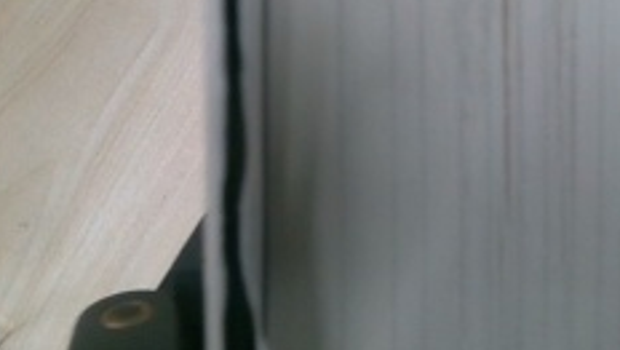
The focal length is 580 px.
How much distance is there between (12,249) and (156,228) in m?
0.058

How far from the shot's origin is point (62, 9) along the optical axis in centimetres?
24.7

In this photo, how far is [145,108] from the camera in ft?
0.805

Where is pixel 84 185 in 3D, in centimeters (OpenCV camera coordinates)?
(-9.2, 0.4, 24.5)

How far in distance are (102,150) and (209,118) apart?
0.149 ft

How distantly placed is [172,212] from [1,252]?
0.070m

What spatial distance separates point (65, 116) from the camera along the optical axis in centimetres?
24.6

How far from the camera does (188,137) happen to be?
0.245 metres

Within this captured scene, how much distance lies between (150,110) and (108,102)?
0.058 feet

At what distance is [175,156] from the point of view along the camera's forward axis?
24.5 cm

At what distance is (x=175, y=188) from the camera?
24.4cm

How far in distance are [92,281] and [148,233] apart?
3.0cm

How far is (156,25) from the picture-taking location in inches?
9.69

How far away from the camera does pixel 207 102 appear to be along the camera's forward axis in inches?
9.63

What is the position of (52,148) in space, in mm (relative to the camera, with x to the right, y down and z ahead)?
(-105, -11, 246)

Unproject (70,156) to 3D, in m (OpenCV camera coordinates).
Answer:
(-0.097, -0.008, 0.245)

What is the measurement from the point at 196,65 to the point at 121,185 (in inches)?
2.30

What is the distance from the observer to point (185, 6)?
24.6 centimetres
